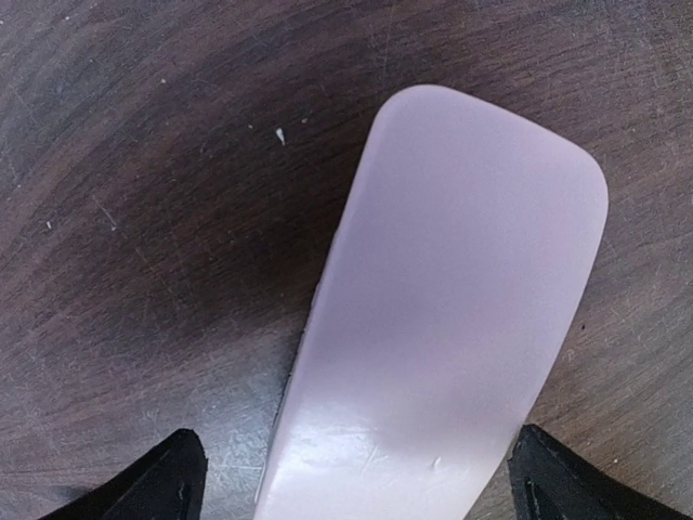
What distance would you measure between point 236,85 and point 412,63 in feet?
0.189

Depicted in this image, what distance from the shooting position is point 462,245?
0.085 meters

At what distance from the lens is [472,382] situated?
3.53 inches

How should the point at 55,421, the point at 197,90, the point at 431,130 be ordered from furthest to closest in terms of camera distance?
the point at 55,421, the point at 197,90, the point at 431,130

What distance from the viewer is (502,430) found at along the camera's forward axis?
92 millimetres

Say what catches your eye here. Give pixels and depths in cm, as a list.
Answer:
- pale pink oblong case [454,302]: 8.7 cm

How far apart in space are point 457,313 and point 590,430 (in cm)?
10.9

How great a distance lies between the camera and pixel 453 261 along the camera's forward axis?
85 millimetres

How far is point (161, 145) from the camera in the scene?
111 mm

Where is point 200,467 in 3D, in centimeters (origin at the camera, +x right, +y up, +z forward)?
(-4.7, -6.5, 9.5)

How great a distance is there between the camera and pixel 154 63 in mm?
107

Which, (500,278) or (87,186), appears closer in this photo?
(500,278)

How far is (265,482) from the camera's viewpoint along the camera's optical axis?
98mm

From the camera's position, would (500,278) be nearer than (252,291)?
Yes

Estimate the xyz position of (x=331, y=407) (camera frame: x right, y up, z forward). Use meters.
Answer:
(-0.005, -0.039, 0.091)

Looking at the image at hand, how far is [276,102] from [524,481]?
0.138 meters

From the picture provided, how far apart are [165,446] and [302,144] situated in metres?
0.096

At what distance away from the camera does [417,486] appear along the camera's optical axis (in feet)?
0.310
